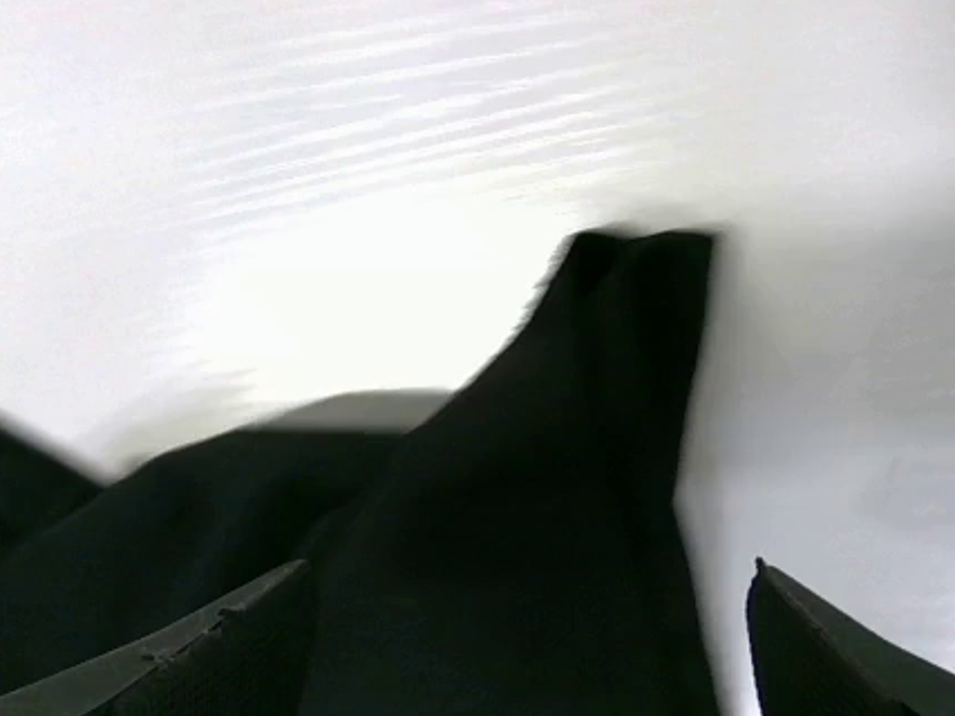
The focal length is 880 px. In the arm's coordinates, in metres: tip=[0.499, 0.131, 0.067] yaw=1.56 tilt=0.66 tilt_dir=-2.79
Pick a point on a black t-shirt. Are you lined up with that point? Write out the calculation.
Black t-shirt: at (524, 683)
Spot straight below the gripper: (592, 509)
Offset right in the picture ~ -0.017 m
Offset up in the picture ~ -0.043 m
Picture right, in the arm's axes = (cos(yaw), sin(yaw)) = (cos(1.56), sin(1.56)) = (0.011, 1.000)
Picture up, in the arm's axes = (-sin(yaw), cos(yaw)) = (-1.000, 0.011)
Move = offset right * picture right + offset up * picture up = -0.017 * (0.011, 1.000) + (-0.043) * (-1.000, 0.011) = (0.043, -0.017) m
Goal = tip + move = (0.499, 0.131) + (0.043, -0.017) = (0.542, 0.114) m
Length of the move = sqrt(0.043**2 + (-0.017)**2) = 0.046 m
Lined up (within 0.02 m)? 0.046 >= 0.02, so no
